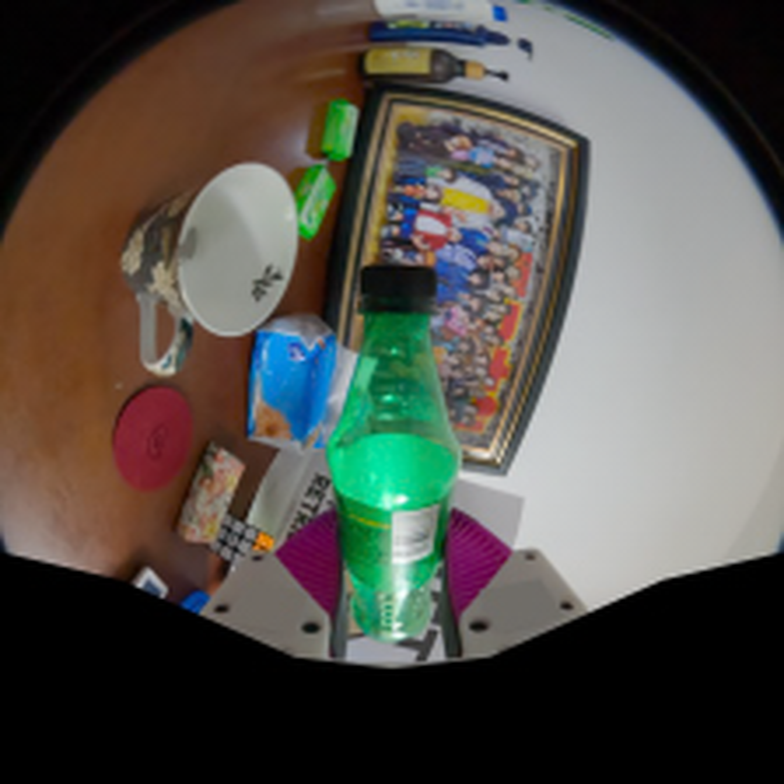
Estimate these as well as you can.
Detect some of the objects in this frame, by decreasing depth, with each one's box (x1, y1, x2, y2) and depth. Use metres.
- framed group photo: [326, 88, 588, 472]; 0.356 m
- rubik's cube: [210, 514, 259, 564]; 0.286 m
- small green box: [294, 164, 336, 238]; 0.277 m
- floral patterned box: [178, 444, 245, 542]; 0.260 m
- red round coaster: [112, 388, 192, 490]; 0.185 m
- floral ceramic mug: [122, 164, 298, 374]; 0.166 m

